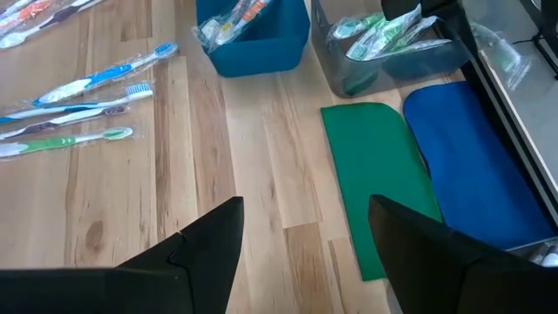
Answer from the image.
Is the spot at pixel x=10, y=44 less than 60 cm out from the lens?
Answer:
yes
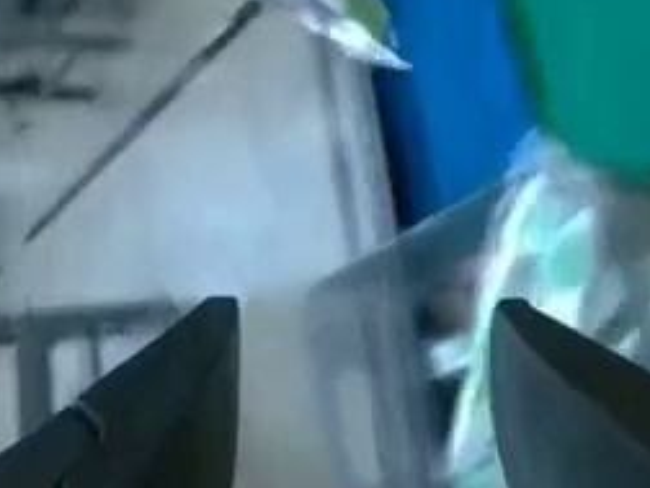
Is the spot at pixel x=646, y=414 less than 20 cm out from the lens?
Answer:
yes
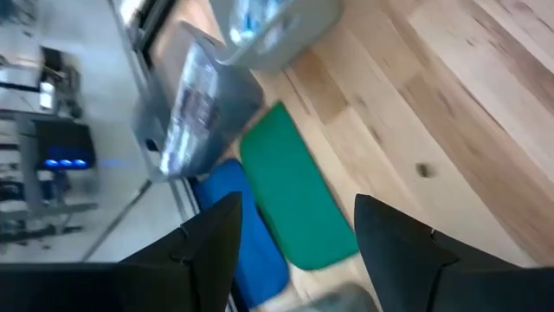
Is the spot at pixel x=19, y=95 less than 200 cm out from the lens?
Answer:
no
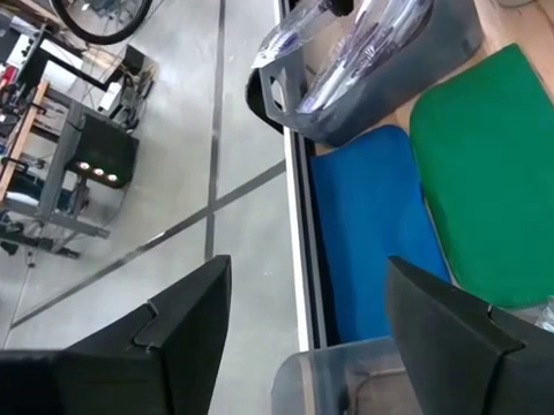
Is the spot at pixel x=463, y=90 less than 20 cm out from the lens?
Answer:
no
